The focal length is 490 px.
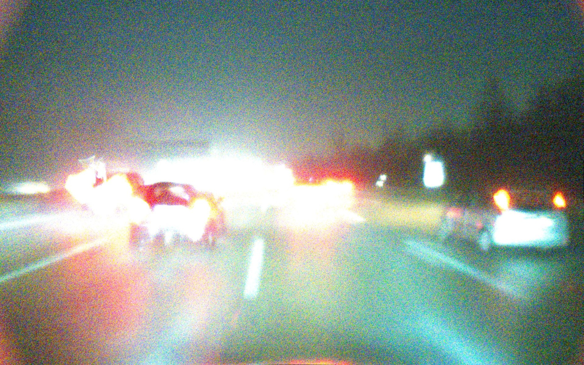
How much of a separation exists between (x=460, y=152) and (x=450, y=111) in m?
3.90

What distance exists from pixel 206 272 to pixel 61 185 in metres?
9.25

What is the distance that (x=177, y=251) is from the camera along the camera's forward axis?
865 cm

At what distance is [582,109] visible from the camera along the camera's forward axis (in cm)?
3469

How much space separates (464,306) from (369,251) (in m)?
4.38

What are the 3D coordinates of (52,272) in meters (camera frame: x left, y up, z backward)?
(3.91, -1.42, -7.85)

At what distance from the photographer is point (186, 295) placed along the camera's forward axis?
6433 mm

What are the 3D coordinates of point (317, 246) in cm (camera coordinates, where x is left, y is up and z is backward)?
(-48, -148, -1130)

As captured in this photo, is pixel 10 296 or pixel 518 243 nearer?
pixel 10 296

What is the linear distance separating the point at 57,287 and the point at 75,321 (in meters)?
1.88

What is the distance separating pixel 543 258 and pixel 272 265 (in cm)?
480

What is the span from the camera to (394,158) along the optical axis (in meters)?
48.7

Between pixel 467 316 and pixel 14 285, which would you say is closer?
pixel 467 316

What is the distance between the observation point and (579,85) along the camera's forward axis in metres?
34.4

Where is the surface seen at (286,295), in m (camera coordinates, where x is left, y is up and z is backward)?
(0.14, -1.48, -6.58)

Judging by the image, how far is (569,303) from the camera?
20.5 feet

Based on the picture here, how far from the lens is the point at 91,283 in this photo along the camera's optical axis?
23.5 feet

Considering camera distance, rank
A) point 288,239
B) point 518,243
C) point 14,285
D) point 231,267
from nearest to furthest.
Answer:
point 14,285, point 231,267, point 518,243, point 288,239

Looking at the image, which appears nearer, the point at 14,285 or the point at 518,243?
the point at 14,285

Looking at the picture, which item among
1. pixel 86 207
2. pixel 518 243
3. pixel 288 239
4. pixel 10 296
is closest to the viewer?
pixel 10 296

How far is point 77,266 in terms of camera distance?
850cm

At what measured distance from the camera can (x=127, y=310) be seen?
5695 mm

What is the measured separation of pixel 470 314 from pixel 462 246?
18.9 feet
